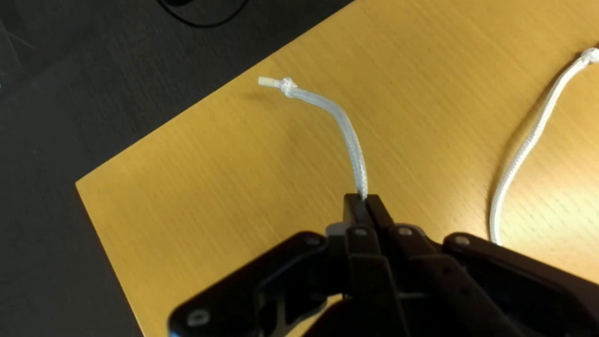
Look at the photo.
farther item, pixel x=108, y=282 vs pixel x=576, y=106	pixel x=108, y=282
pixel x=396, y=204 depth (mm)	243
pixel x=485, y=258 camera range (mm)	111
